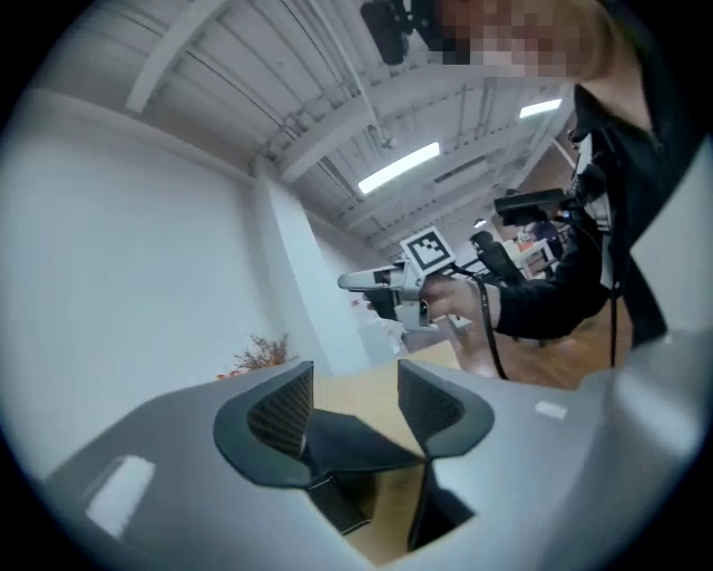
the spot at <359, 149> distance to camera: 2.1 m
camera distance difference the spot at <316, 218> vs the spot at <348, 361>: 1.2 m
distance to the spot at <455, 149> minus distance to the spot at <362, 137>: 0.7 m
